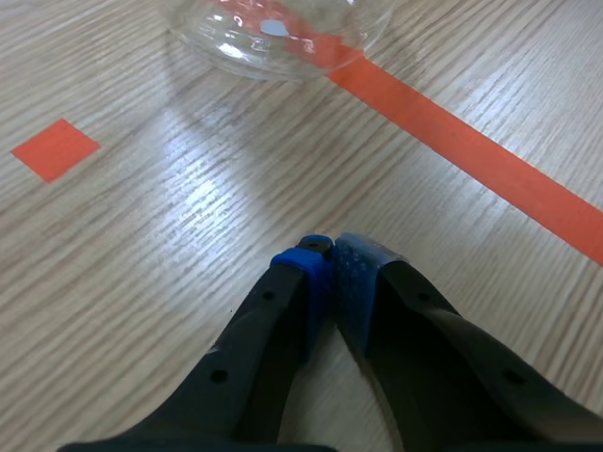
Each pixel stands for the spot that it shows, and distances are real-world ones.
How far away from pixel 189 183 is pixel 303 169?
0.128 ft

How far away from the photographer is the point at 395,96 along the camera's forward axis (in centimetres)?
16.1

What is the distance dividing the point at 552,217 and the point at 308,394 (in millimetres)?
103

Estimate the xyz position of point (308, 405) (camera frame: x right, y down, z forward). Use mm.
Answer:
(2, 49, 110)

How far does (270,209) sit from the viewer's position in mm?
136

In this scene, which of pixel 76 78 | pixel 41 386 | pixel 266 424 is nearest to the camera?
pixel 266 424

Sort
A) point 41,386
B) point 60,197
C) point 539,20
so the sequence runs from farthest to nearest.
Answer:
point 539,20 > point 60,197 > point 41,386

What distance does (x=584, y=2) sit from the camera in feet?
0.647

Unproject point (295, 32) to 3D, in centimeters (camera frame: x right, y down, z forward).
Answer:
(-0.2, -7.9, 16.9)

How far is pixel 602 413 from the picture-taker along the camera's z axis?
0.368ft

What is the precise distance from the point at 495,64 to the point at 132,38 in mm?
151

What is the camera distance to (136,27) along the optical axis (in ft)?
0.563

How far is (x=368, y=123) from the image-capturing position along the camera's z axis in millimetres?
155

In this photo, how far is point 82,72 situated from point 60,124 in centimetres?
2.6

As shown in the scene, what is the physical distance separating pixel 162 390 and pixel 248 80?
0.381 feet

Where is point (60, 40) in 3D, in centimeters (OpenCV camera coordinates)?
(-9.7, -7.5, 16.5)

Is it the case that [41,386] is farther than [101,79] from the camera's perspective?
No

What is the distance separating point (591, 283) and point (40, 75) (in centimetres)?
20.9

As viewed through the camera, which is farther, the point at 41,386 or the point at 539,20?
the point at 539,20

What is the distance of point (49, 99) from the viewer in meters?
0.151

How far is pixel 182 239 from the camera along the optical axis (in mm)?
129

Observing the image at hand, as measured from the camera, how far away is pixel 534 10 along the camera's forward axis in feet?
0.627
